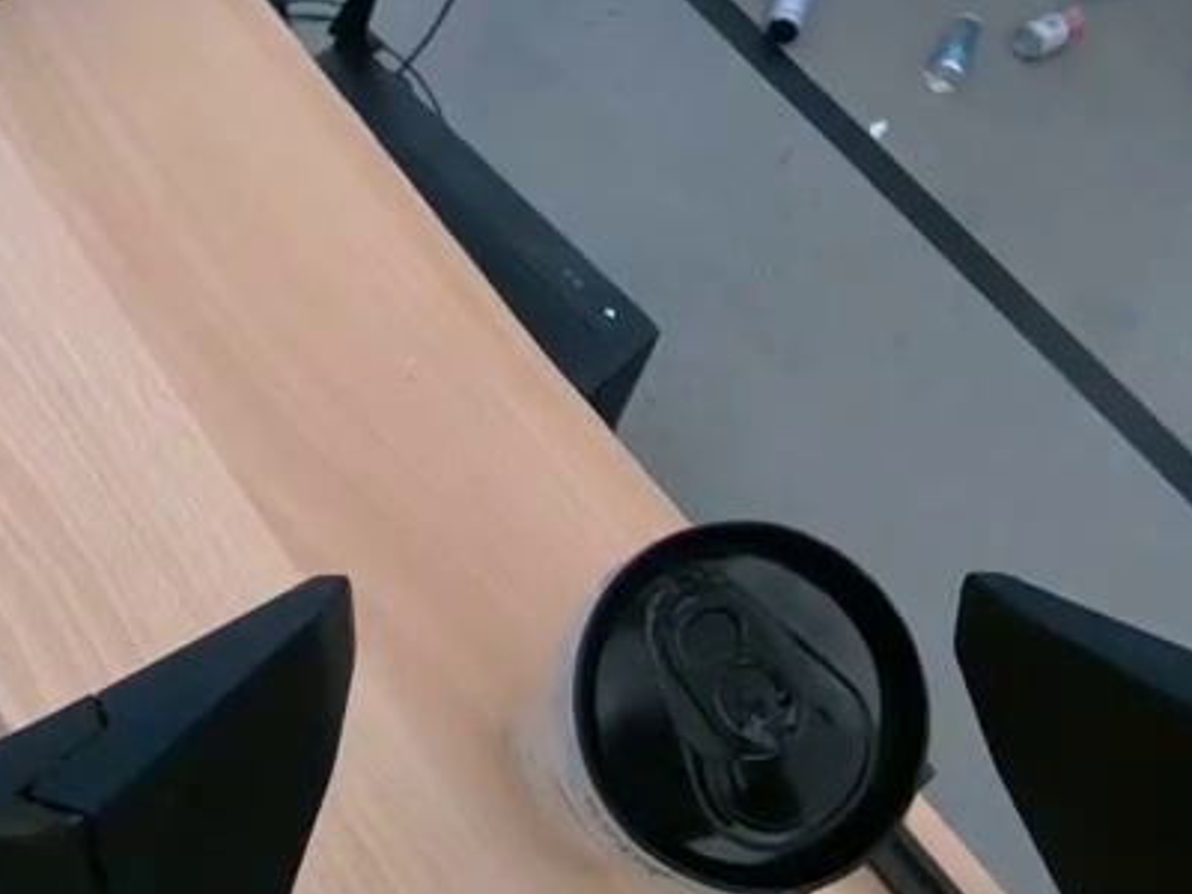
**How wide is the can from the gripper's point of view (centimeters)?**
about 5.4cm

